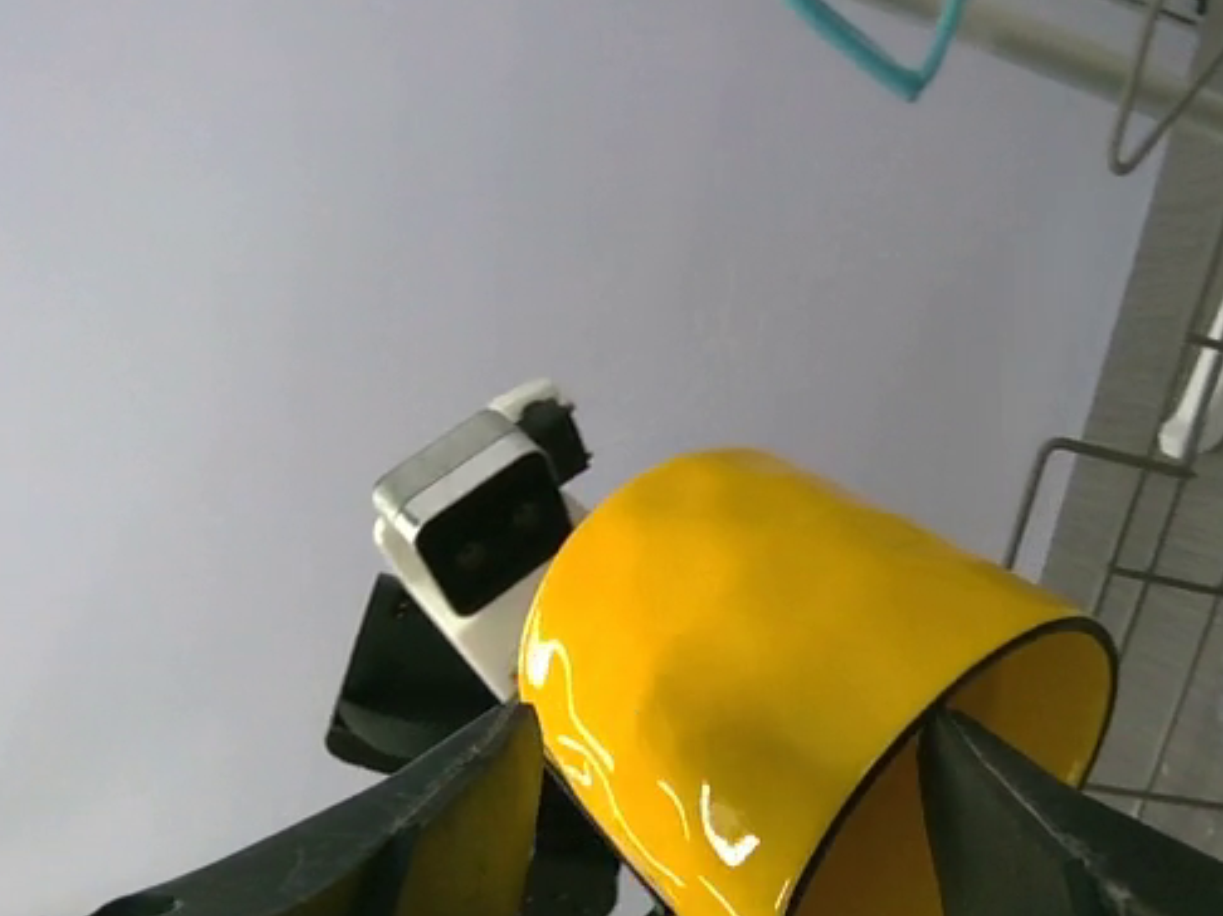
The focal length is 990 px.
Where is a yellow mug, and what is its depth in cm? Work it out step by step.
Location: (741, 642)
Endpoints: (654, 887), (922, 529)
Size in the image = √((922 − 654)² + (887 − 529)²) = 447 px
True size ≈ 7.5 cm
Distance = focal length × true size ÷ size in the image = 990 × 7.5 ÷ 447 = 16.6 cm
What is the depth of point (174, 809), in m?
0.81
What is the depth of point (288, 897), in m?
0.07
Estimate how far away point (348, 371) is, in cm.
74.0
